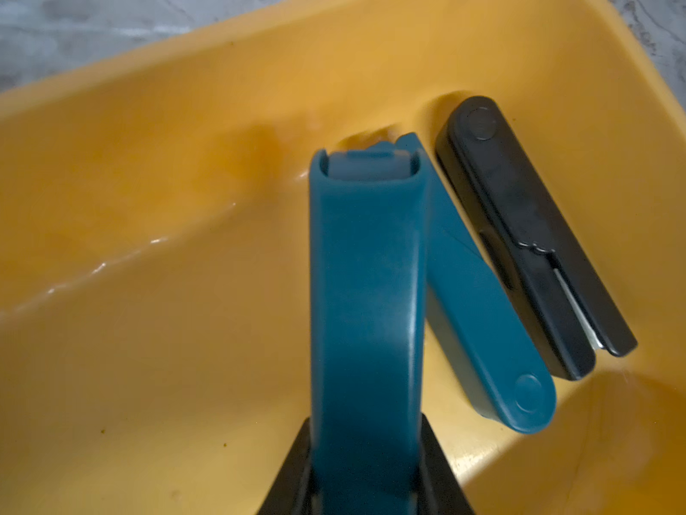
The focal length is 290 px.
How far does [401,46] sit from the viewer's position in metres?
0.12

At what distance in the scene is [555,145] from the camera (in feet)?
0.43

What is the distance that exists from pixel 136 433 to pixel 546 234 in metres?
0.19

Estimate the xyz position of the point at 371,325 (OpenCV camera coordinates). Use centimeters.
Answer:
(0.6, 1.4, 6.4)

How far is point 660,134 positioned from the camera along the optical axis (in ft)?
0.34

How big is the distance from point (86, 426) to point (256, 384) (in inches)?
2.59

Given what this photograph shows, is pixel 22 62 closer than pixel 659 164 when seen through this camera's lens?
No

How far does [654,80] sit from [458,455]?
0.531ft

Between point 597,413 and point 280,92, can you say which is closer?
point 280,92

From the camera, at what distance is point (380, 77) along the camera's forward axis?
0.427 ft

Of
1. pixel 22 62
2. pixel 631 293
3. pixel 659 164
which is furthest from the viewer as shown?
pixel 22 62

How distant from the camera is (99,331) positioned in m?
0.12

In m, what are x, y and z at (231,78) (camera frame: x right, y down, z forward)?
(-0.037, -0.056, 0.100)

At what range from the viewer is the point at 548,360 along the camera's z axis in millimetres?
130

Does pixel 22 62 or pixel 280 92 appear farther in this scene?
pixel 22 62

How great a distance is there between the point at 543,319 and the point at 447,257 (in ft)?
0.18

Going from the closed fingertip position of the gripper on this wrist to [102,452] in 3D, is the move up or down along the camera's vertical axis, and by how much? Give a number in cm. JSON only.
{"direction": "down", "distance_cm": 1.9}

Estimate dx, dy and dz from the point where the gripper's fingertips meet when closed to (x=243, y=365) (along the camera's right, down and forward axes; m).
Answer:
(-0.048, -0.009, 0.036)

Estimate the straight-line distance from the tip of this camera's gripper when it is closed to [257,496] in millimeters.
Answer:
63

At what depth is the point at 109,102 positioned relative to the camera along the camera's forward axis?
89mm

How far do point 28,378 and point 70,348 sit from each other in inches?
0.66

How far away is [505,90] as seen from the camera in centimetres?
14.1

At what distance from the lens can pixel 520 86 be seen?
13.5cm

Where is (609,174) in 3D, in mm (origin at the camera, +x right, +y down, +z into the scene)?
(113, -33, 118)

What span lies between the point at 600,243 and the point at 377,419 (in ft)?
0.45

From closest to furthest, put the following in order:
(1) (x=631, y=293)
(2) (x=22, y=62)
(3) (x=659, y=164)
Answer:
(3) (x=659, y=164), (1) (x=631, y=293), (2) (x=22, y=62)

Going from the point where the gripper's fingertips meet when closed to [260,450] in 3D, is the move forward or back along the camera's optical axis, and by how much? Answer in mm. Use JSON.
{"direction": "forward", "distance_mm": 30}
